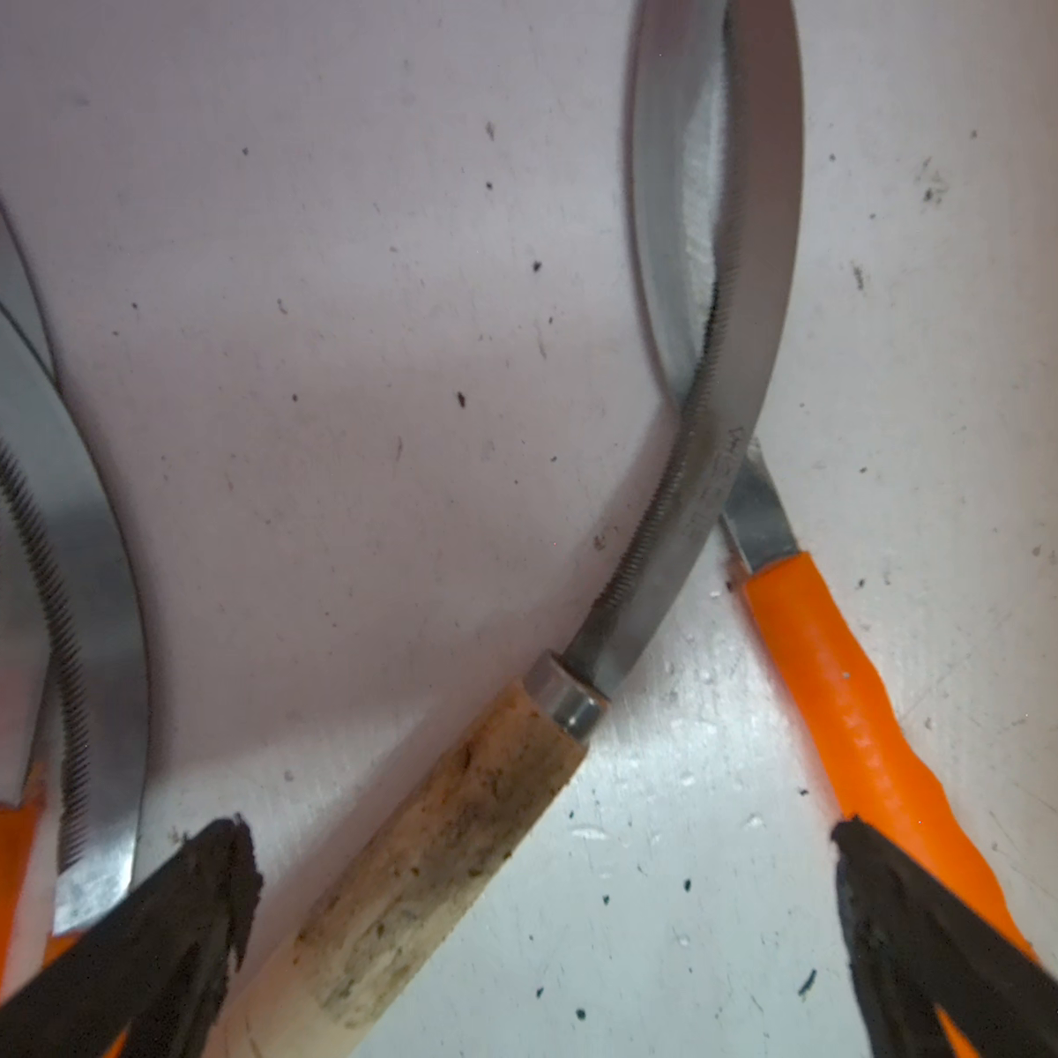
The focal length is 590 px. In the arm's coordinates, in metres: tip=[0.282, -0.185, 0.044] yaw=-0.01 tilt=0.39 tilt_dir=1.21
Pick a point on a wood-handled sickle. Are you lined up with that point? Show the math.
Wood-handled sickle: pixel (442, 842)
Where the gripper would land: (518, 802)
Error right in the picture ≈ -0.014 m
Error up in the picture ≈ -0.006 m
Picture right, in the arm's axes = (cos(yaw), sin(yaw)) = (cos(-0.01), sin(-0.01)) = (1.000, -0.010)
Picture up, in the arm's axes = (-sin(yaw), cos(yaw)) = (0.010, 1.000)
Move = error right × picture right + error up × picture up = -0.014 × (1.000, -0.010) + (-0.006) × (0.010, 1.000) = (-0.014, -0.006) m
Target = tip + move = (0.282, -0.185) + (-0.014, -0.006) = (0.268, -0.191) m
Length of the move = √((-0.014)² + (-0.006)²) = 0.015 m
Lined up (within 0.02 m)? 0.015 < 0.02, so yes
